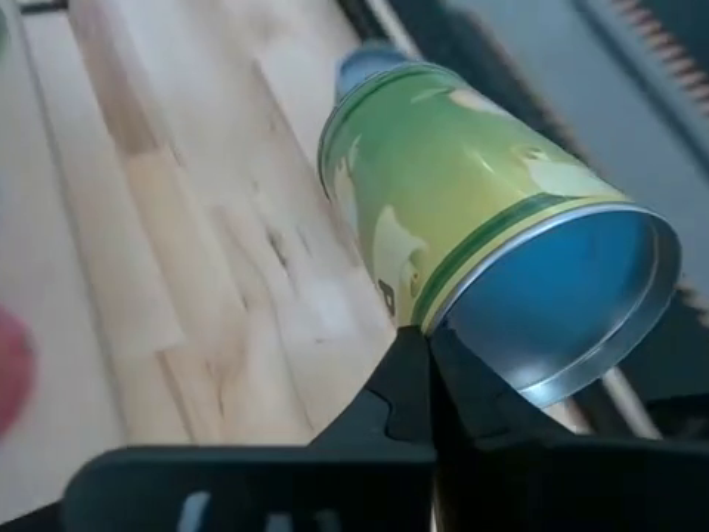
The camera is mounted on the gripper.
5.9 in — is point 6,251 closer than that to the camera?

Nope

Which one is more in the foreground, point 201,438 or point 288,178?

Point 201,438

depth of point 120,151

14 in

If you measured straight from point 6,251 to point 293,217 with a ruler, what would you get?

8 in

Please give distance of point 120,151 from point 276,82.

5 in

How much further from the lens than point 387,328 is point 276,82?

3 in

What's the depth of point 293,217 in this frame?

14 in

